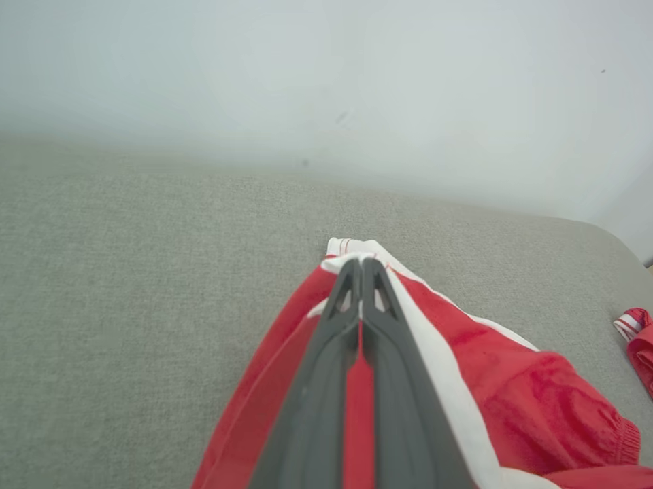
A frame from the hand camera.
(1) I'd like to know which is nearer the camera: pixel [188, 412] or pixel [104, 57].
Solution: pixel [188, 412]
(2) How far into the scene is pixel [328, 147], counting from the camera?
Solution: 49.5 centimeters
(3) How far from the camera would you say pixel [547, 347] is?
Solution: 28.9 centimeters
(4) Does pixel [458, 310] lie beyond 10 centimeters of the camera? (Y/N)
Solution: Y
(5) Pixel [130, 460] from pixel [547, 347], distance?
Solution: 32.1 centimeters
(6) what is distance of pixel [130, 460] to the camera
Solution: 16.3 centimeters
(7) How far away from the viewer does pixel [51, 161] sit?
Solution: 27.1 centimeters
(8) What's the straight distance from pixel [104, 57] over to pixel [51, 161]?
Solution: 17.1 centimeters
